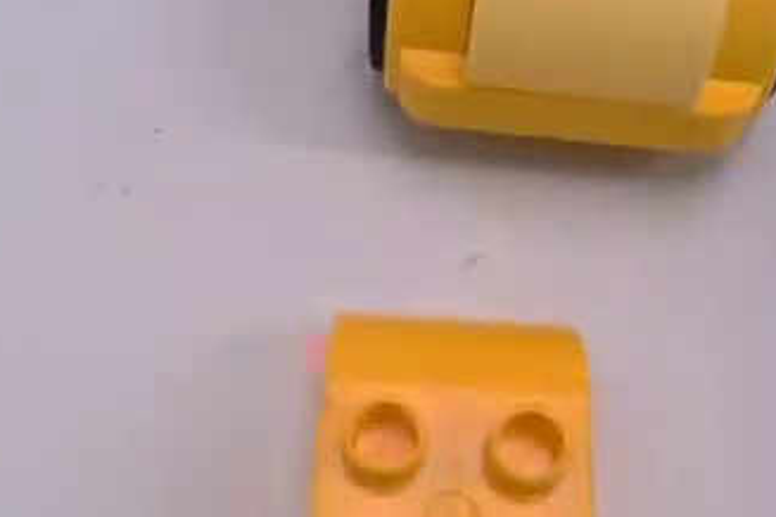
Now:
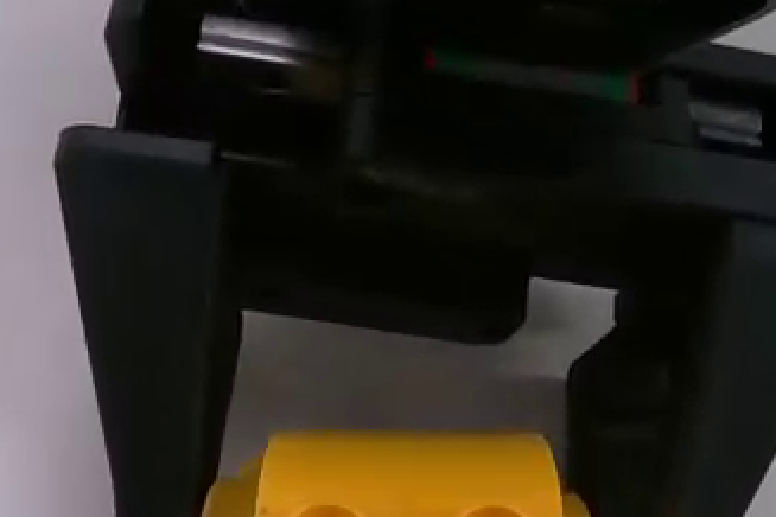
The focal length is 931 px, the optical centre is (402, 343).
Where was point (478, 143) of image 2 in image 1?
out of view
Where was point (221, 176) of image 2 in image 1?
moved
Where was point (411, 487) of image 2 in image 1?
moved
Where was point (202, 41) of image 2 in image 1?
out of view
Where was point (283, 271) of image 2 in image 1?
out of view
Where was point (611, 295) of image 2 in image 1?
out of view
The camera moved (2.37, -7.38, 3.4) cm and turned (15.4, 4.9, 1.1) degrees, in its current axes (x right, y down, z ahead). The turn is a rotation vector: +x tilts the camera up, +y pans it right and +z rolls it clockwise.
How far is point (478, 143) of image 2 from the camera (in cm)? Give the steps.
Same point in image 1: out of view, so can't triangulate
Depth by eye ≈ 11.5 cm
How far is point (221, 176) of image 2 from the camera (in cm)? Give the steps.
Same point in image 1: it moved, so can't triangulate
Depth by eye ≈ 11.0 cm
